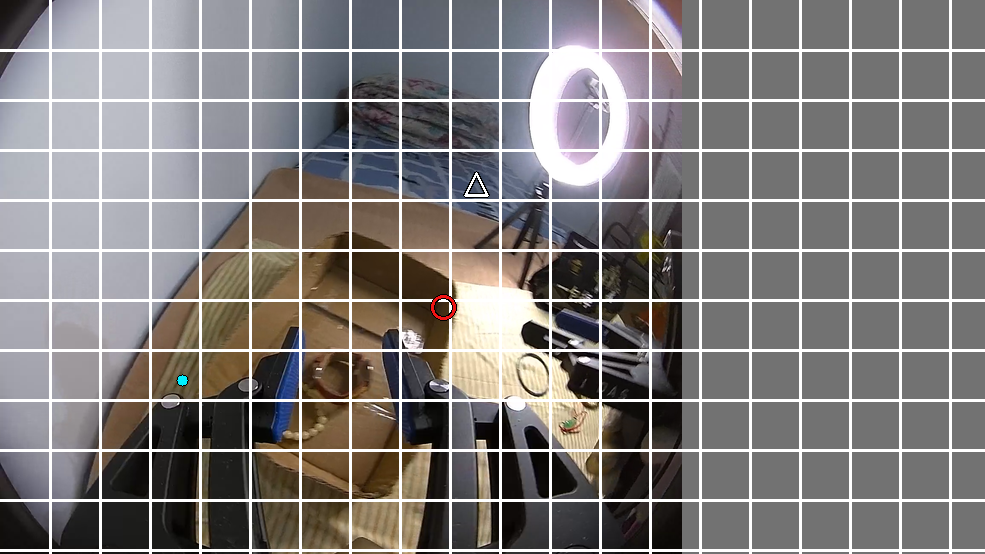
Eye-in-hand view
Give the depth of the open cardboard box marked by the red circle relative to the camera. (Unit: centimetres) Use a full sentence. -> The open cardboard box marked by the red circle appears at a camera distance of 30 cm.
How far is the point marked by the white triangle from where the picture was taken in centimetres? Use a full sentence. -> The point marked by the white triangle sits 84 cm from the camera.
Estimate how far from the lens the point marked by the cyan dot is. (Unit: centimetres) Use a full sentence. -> As far as I can tell, the point marked by the cyan dot is 22 cm from the camera.
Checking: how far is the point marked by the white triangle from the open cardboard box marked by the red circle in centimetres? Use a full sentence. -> The 3D distance between the point marked by the white triangle and the open cardboard box marked by the red circle comes to 75 cm.
